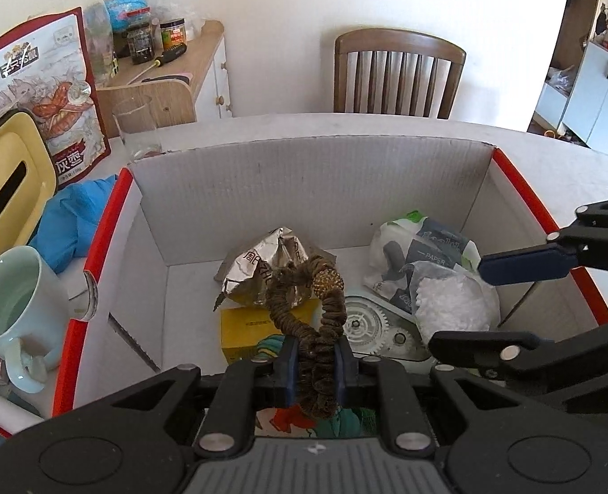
What's the 3D distance the crumpled foil packet located at x=261, y=270 to point x=254, y=367 in inches? Roughly is fine. Digits only.
4
depth from camera for the red-edged cardboard box located at x=310, y=180
Answer in inches. Roughly is fine. Digits only.
9
Compared with the paper tissue pack located at x=426, y=247, is the blue cloth located at x=73, y=221 farther from the camera? Answer yes or no.
Yes
Could you estimate how far the crumpled foil packet located at x=261, y=270 is from the camera in inches? Roughly is fine. Digits only.
8
Which is the far one, the yellow carton located at x=248, y=328 or the wooden chair located at x=397, y=78?
wooden chair
Camera distance of point x=438, y=193 in inches? Roughly is fine. Digits only.
10
Point x=111, y=333 is it farther from camera than point x=254, y=367? Answer yes or no.
Yes
